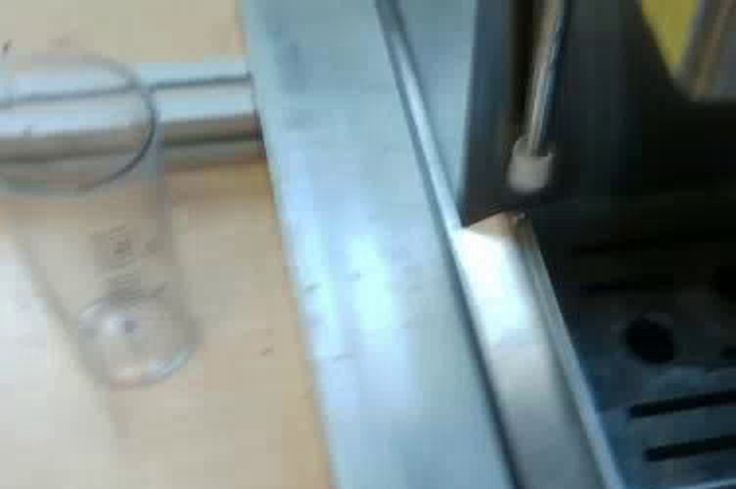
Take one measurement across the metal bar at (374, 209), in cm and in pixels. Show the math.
Actual span ≈ 5.1 cm
Opposite edges: (280, 227), (430, 199)
Span in the image = sqrt((430 - 280)^2 + (227 - 199)^2) = 153 px
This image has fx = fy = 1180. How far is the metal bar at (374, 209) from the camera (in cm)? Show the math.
Depth = focal length * actual span / span in the image = 1180 * 5.1 / 153 = 39.3 cm
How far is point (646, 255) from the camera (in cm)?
39.4
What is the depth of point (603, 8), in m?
0.323
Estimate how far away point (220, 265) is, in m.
0.440
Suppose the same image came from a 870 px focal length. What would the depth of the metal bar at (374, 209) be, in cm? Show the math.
Depth = focal length * actual span / span in the image = 870 * 5.1 / 153 = 29.0 cm
